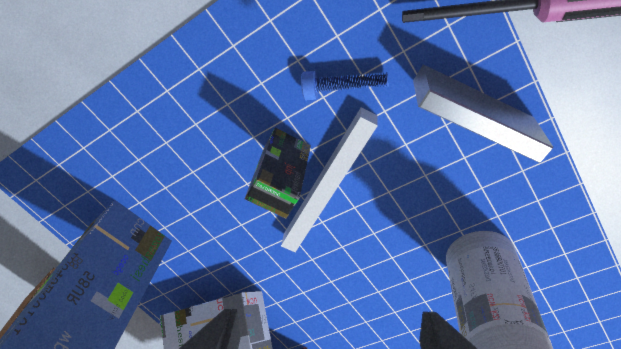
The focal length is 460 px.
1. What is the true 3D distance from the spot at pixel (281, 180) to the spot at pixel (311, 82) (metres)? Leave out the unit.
0.053
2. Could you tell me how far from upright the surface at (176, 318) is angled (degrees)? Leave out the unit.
42
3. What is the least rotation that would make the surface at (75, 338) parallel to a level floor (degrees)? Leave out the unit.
90
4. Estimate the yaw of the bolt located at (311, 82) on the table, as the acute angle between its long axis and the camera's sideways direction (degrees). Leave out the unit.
8
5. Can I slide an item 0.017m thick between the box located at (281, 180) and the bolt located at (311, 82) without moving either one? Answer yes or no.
Yes
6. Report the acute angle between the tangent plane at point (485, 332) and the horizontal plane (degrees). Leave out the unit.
89
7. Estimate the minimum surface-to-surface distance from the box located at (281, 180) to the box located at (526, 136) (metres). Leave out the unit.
0.070
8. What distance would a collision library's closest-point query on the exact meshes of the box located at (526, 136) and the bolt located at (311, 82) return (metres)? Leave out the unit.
0.013
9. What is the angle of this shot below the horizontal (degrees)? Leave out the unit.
56
